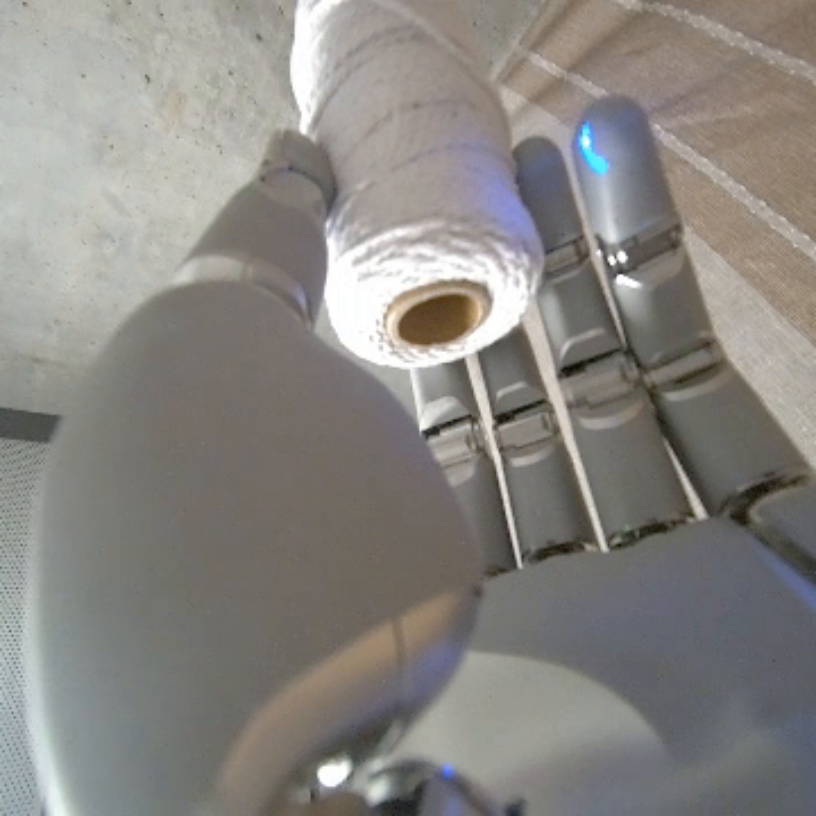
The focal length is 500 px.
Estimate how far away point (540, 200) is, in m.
0.12
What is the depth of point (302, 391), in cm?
6.1
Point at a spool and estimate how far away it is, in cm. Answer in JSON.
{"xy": [415, 193], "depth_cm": 10.3}
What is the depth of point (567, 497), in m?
0.12
